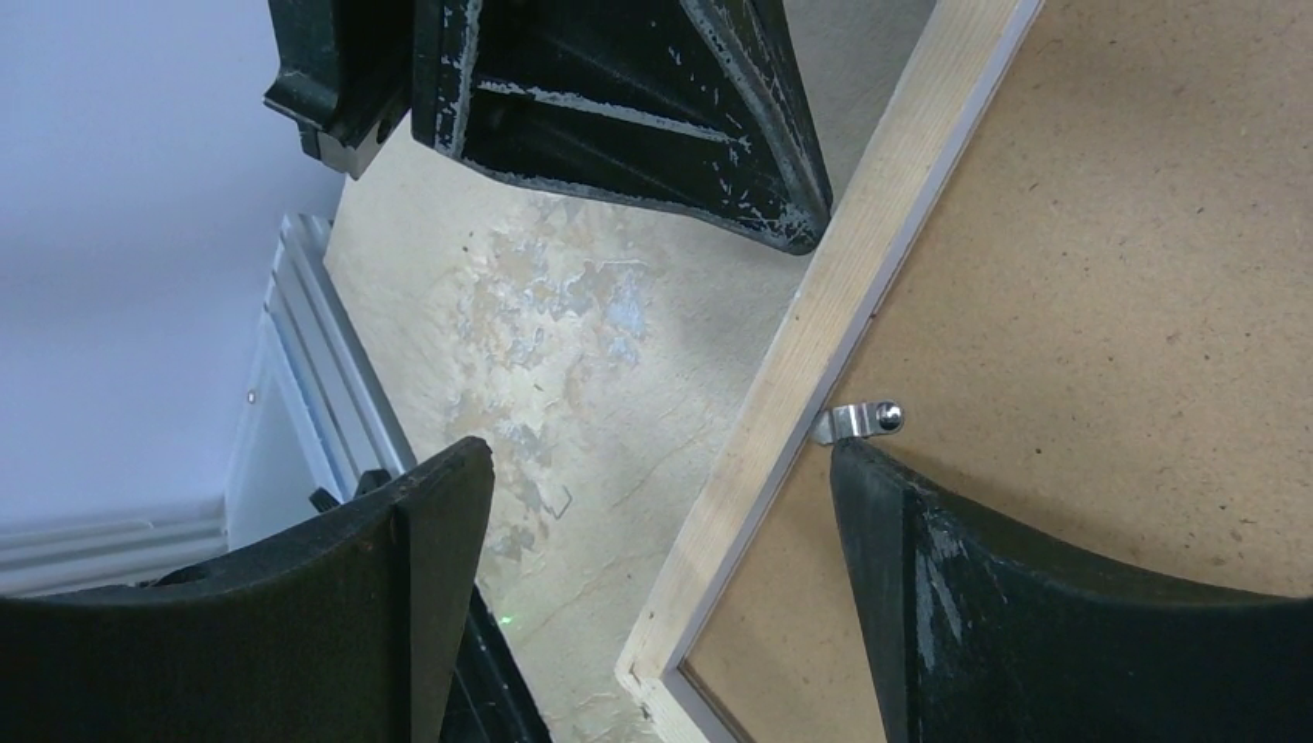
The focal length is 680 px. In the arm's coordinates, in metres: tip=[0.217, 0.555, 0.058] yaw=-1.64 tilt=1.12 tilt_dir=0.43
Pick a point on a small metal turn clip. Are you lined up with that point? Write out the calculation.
Small metal turn clip: pixel (867, 418)
Going straight down, the gripper lands at: (726, 446)
Error right in the picture ≈ 0.034 m
Error up in the picture ≈ 0.007 m
Picture right, in the arm's axes = (cos(yaw), sin(yaw)) = (cos(-1.64), sin(-1.64)) = (-0.069, -0.998)
Picture up, in the arm's axes = (-sin(yaw), cos(yaw)) = (0.998, -0.069)
Move = error right × picture right + error up × picture up = 0.034 × (-0.069, -0.998) + 0.007 × (0.998, -0.069) = (0.005, -0.034) m
Target = tip + move = (0.217, 0.555) + (0.005, -0.034) = (0.222, 0.521) m
Length of the move = √(0.005² + (-0.034)²) = 0.034 m
Lined up (within 0.02 m)? 0.034 ≥ 0.02, so no
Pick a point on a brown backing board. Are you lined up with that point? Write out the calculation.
Brown backing board: pixel (1087, 344)
Going straight down, the gripper lands at: (726, 446)
Error right in the picture ≈ 0.077 m
Error up in the picture ≈ 0.022 m
Picture right, in the arm's axes = (cos(yaw), sin(yaw)) = (cos(-1.64), sin(-1.64)) = (-0.069, -0.998)
Picture up, in the arm's axes = (-sin(yaw), cos(yaw)) = (0.998, -0.069)
Move = error right × picture right + error up × picture up = 0.077 × (-0.069, -0.998) + 0.022 × (0.998, -0.069) = (0.017, -0.078) m
Target = tip + move = (0.217, 0.555) + (0.017, -0.078) = (0.234, 0.477) m
Length of the move = √(0.017² + (-0.078)²) = 0.080 m
Lined up (within 0.02 m)? 0.080 ≥ 0.02, so no
